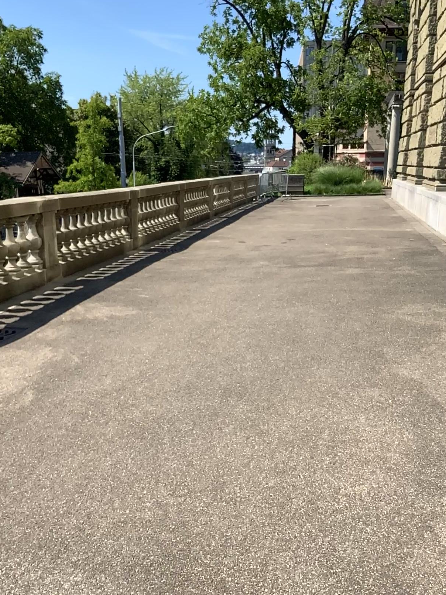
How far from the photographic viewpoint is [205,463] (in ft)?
9.84

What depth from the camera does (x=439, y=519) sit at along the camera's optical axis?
251 centimetres

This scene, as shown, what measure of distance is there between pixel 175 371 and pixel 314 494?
1.78 metres

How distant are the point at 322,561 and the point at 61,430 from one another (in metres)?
1.73

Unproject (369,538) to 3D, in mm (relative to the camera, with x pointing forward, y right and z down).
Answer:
(2389, 596, 981)

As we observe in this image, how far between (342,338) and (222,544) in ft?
9.15

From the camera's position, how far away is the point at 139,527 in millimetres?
2486

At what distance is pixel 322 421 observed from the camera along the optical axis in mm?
3431

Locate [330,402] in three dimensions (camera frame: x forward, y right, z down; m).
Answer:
(3.69, 0.67, 0.66)

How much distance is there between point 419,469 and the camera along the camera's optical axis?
289 centimetres

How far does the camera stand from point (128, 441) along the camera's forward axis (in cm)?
322

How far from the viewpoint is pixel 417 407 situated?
3562mm

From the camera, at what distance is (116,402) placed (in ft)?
12.3

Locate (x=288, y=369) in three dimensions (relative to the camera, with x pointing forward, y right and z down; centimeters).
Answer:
(428, 48, 52)

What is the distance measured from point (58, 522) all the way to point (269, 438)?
121 cm

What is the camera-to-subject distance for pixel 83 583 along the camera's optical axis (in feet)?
7.14
